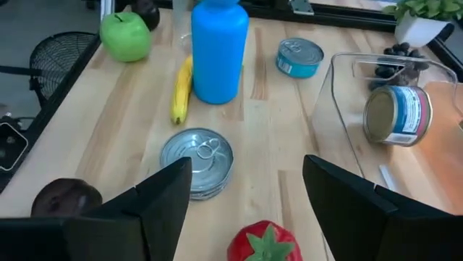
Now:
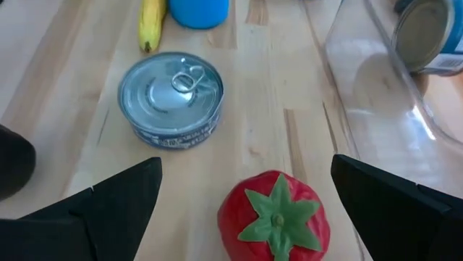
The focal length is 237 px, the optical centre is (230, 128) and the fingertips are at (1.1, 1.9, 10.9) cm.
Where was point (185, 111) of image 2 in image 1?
[206, 173]
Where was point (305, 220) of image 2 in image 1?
[285, 256]
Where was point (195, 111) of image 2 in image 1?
[213, 173]
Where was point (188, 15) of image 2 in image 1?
[208, 94]
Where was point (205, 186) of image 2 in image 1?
[219, 227]
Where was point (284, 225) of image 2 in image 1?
[271, 259]
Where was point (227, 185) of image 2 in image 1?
[234, 228]
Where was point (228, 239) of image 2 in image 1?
out of view
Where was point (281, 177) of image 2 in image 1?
[270, 225]
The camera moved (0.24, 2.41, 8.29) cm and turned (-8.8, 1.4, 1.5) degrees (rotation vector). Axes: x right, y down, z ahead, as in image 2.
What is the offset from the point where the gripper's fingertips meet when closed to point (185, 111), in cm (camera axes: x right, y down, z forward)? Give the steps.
In image 1: (206, 173)
Lens distortion: small
Without the rotation = (206, 173) rotated by (8.8, -1.4, -1.5) degrees = (201, 137)
Shift in y = 137 - 111 = 26 px
Pixels from centre = 137 - 128 = 9 px
Depth = (focal length * move down - pixels from centre * move ahead) / shift = (237 * 2.41 - 9 * 8.29) / 26 = (571.17 - 74.61) / 26 = 496.56 / 26 = 19.1 cm
Right of the camera = (x - centre x) * depth / focal length = (185 - 230) * 19.1 / 237 = -3.6 cm
Down from the camera = (y - centre y) * depth / focal length = (111 - 128) * 19.1 / 237 = -1.4 cm
Offset = (right, down, depth) - fingertips = (-3.6, -1.4, 19.1) - (1.1, 1.9, 10.9) = (-4.7, -3.3, 8.2) cm
If I closed now, would that point be between the fingertips? no
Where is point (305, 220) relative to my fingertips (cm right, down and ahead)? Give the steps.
In image 1: (285, 256)
Lens distortion: small
Without the rotation = (285, 256) rotated by (8.8, -1.4, -1.5) degrees = (278, 210)
Shift in x = 278 - 305 = -27 px
Pixels from centre = 278 - 230 = 48 px
Depth = (focal length * move right - pixels from centre * move ahead) / shift = (237 * 0.24 - 48 * 8.29) / (-27) = (56.88 - 397.92) / (-27) = -341.04 / (-27) = 12.6 cm
Right of the camera = (x - centre x) * depth / focal length = (305 - 230) * 12.6 / 237 = 4.0 cm
Down from the camera = (y - centre y) * depth / focal length = (220 - 128) * 12.6 / 237 = 4.9 cm
Offset = (right, down, depth) - fingertips = (4.0, 4.9, 12.6) - (1.1, 1.9, 10.9) = (2.9, 3.0, 1.7) cm
If I closed now, would that point be between the fingertips? no
